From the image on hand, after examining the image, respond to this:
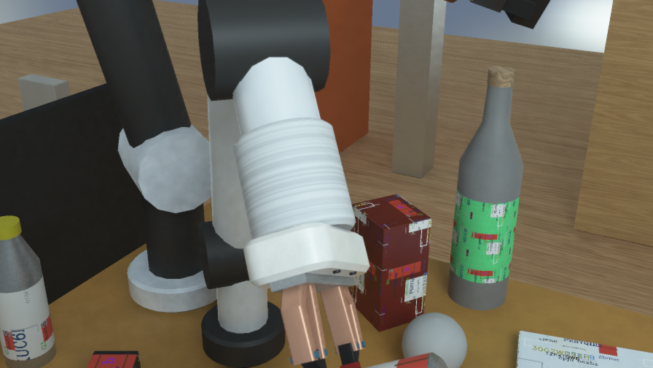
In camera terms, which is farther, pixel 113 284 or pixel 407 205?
pixel 113 284

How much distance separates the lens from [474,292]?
2.893 ft

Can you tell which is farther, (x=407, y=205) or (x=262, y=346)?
(x=407, y=205)

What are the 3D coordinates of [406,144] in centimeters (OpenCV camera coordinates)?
(31.8, -15.8, 280.5)

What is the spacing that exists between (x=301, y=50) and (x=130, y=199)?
81.5 centimetres

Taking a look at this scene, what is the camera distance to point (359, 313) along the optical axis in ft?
2.894

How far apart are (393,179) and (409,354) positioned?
209.4 centimetres

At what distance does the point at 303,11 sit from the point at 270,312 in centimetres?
44.0

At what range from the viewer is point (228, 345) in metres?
0.771

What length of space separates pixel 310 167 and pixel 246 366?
404mm

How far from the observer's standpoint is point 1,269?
727 millimetres

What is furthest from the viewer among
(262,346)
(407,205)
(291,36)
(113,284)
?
(113,284)

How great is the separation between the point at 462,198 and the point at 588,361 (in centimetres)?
22.9

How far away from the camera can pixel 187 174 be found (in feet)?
2.690

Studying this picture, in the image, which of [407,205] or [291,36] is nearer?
[291,36]

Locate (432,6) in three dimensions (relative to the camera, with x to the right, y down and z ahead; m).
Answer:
(0.384, -0.640, 2.549)

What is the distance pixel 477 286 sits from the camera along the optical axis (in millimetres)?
877

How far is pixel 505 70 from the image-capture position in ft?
2.612

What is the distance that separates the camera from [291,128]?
0.451 m

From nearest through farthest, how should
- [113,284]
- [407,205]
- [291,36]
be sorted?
[291,36]
[407,205]
[113,284]

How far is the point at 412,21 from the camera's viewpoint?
8.551 feet

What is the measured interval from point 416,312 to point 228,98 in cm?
46.4

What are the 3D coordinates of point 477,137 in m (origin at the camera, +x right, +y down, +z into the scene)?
(0.178, -0.054, 0.826)
